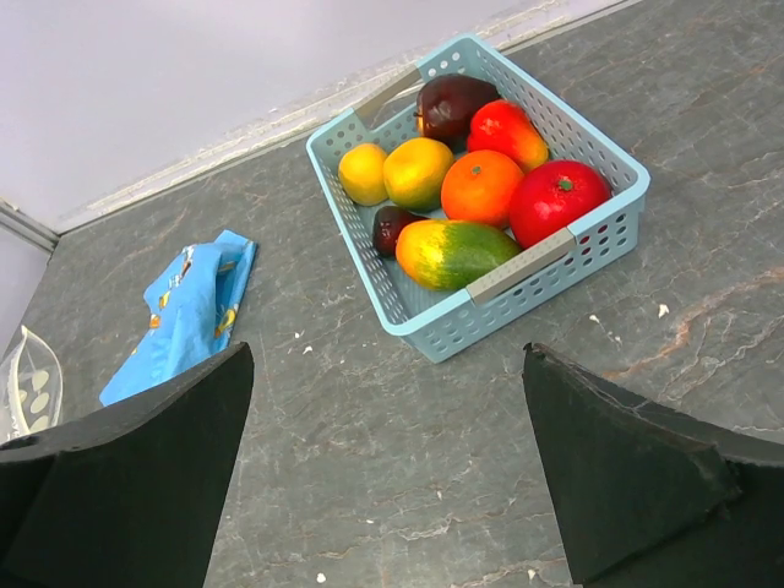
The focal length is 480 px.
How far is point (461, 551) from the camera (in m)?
0.327
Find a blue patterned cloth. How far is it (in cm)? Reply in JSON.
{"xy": [194, 299], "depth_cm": 51.8}
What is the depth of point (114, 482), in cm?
7.6
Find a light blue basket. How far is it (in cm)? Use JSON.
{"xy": [439, 324], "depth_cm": 35.1}
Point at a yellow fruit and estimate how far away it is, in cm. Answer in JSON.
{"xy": [418, 165], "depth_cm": 45.8}
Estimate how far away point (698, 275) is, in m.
0.350
